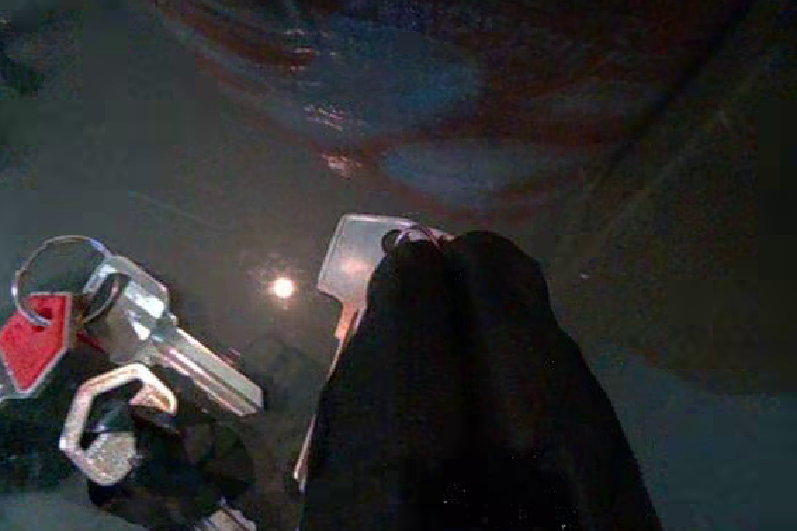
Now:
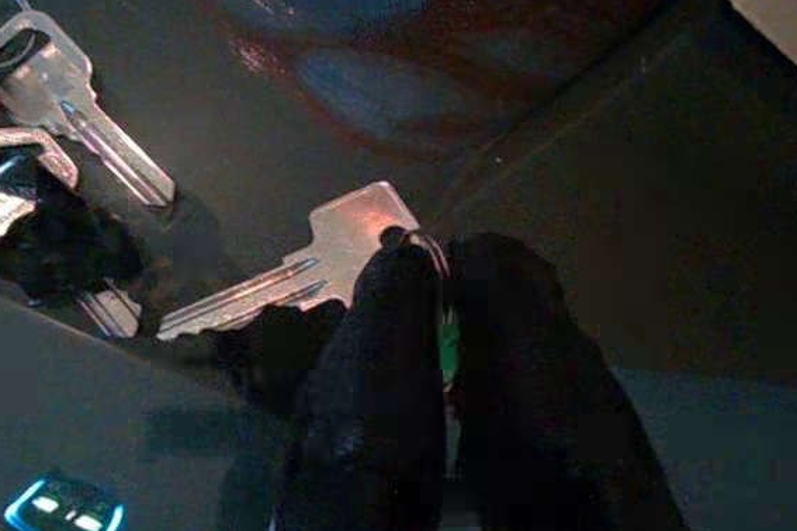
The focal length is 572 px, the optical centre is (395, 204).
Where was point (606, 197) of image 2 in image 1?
[725, 282]
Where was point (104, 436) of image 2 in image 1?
out of view
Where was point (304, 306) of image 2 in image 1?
hidden
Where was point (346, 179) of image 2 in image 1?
hidden
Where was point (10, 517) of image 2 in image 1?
out of view
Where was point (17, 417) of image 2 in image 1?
out of view
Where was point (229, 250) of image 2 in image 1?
hidden
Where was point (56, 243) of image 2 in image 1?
[165, 482]
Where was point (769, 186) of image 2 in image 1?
out of view
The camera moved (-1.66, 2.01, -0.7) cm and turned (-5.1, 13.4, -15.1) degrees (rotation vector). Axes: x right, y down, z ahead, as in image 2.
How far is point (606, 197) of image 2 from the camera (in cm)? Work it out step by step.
In image 1: (725, 282)
Lens distortion: small
Without the rotation = (725, 282) rotated by (5.1, -13.4, 15.1) degrees = (543, 284)
Shift in y = 284 - 197 = 87 px
Pixels from centre = 284 - 204 = 80 px
Depth = (focal length * move down - pixels from centre * move ahead) / shift = (572 * 2.01 - 80 * (-0.7)) / 87 = (1149.72 - (-56)) / 87 = 1205.72 / 87 = 13.9 cm
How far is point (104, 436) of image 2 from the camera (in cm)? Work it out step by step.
In image 1: out of view, so can't triangulate
Depth by eye: about 10.9 cm
